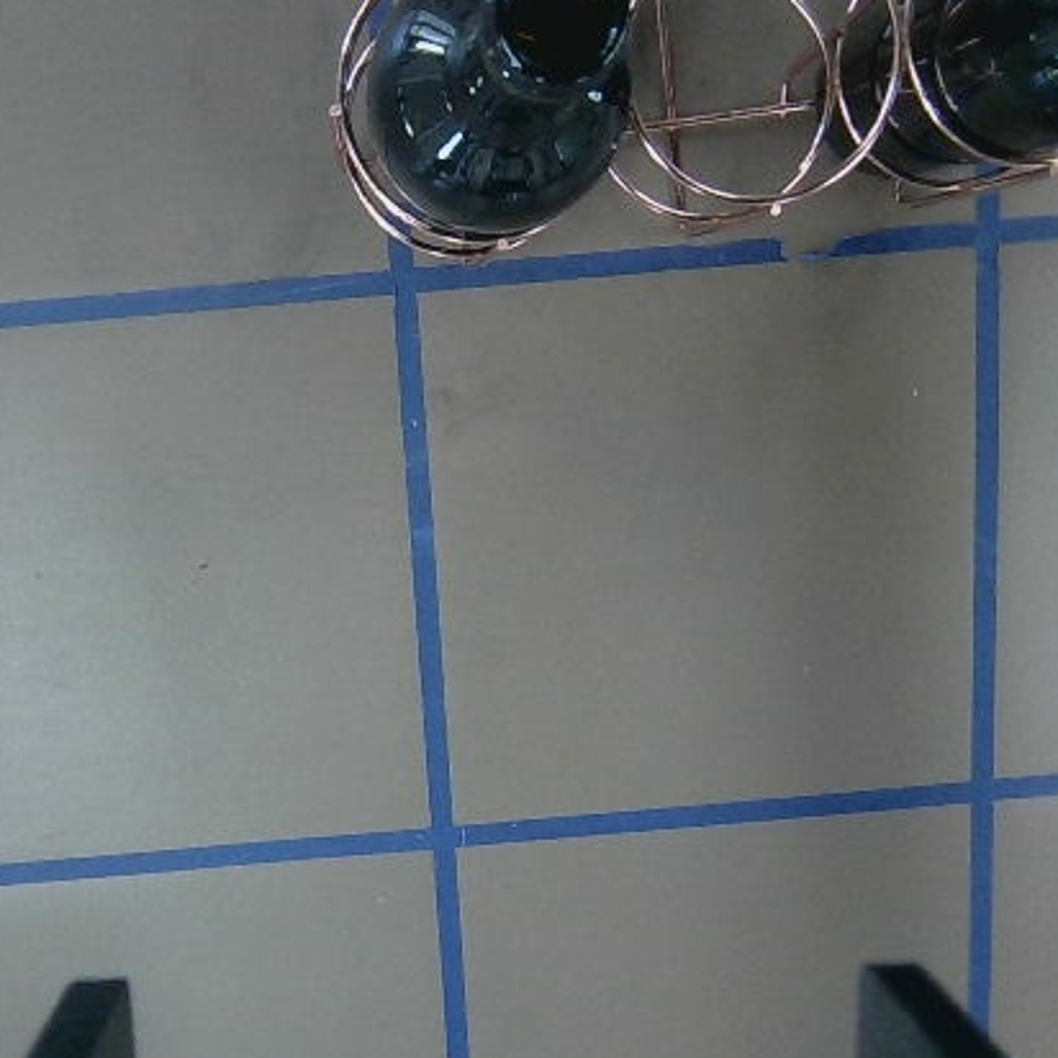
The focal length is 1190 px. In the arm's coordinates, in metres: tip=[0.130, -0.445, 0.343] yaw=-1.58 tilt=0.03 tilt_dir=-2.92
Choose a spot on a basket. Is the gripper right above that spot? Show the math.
Basket: at (735, 101)
Going straight down, the gripper lands at: (424, 599)
Error right in the image ≈ 0.126 m
Error up in the image ≈ 0.199 m
Image right, in the arm's axes = (cos(yaw), sin(yaw)) = (cos(-1.58), sin(-1.58)) = (-0.009, -1.000)
Image up, in the arm's axes = (-sin(yaw), cos(yaw)) = (1.000, -0.009)
Move = error right · image right + error up · image up = 0.126 · (-0.009, -1.000) + 0.199 · (1.000, -0.009) = (0.198, -0.128) m
New position = tip + move = (0.130, -0.445) + (0.198, -0.128) = (0.328, -0.573) m
Distance to move = √(0.198² + (-0.128)²) = 0.236 m
Lined up (within 0.02 m)? 0.236 ≥ 0.02, so no
